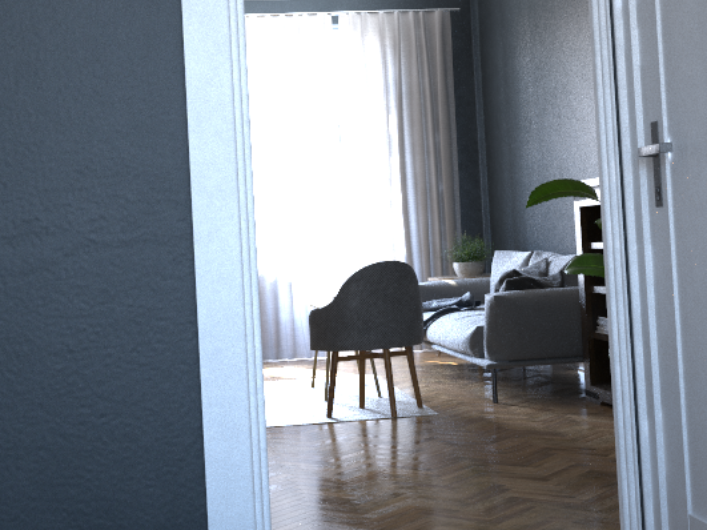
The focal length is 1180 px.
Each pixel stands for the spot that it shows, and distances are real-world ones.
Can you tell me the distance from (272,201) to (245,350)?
7574 mm

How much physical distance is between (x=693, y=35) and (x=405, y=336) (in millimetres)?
3655

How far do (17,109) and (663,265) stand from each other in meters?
1.66

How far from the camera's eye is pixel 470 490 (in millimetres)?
4314

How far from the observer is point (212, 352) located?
193cm

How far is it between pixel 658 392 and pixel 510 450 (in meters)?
2.13

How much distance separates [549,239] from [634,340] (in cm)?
524

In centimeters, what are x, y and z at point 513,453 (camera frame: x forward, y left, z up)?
(499, -67, -78)

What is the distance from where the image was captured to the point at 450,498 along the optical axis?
4.20m

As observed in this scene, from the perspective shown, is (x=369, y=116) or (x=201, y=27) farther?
(x=369, y=116)

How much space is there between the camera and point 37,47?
191 centimetres

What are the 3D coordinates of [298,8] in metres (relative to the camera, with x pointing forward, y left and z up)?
(9.66, 0.45, 2.12)

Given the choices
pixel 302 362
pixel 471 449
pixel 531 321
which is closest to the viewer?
pixel 471 449

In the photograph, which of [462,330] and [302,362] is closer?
[462,330]

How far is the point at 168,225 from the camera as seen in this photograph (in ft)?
6.39

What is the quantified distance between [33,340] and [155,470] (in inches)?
11.5

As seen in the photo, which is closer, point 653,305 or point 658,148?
point 658,148

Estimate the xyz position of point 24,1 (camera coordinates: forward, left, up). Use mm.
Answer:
(1908, 540, 432)

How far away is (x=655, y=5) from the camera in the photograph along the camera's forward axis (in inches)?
112

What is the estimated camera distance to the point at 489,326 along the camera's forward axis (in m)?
6.47

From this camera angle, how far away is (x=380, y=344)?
6118mm

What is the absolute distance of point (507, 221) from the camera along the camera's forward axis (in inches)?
362

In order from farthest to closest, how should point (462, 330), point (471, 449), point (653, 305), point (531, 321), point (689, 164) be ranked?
point (462, 330) → point (531, 321) → point (471, 449) → point (653, 305) → point (689, 164)
